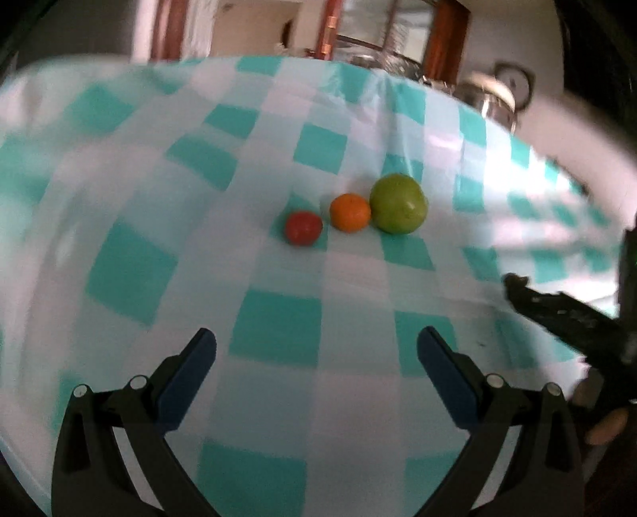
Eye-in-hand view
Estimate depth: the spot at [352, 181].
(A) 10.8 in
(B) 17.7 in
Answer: (A)
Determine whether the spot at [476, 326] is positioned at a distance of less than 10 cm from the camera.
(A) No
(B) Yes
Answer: (A)
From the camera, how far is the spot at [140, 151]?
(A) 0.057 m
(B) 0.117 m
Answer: (B)
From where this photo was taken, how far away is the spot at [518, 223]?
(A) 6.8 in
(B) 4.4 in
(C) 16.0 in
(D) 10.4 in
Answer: (D)
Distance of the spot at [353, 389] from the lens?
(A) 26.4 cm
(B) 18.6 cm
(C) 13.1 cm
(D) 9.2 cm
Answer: (C)
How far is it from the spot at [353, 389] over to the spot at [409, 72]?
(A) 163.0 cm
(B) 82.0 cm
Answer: (A)
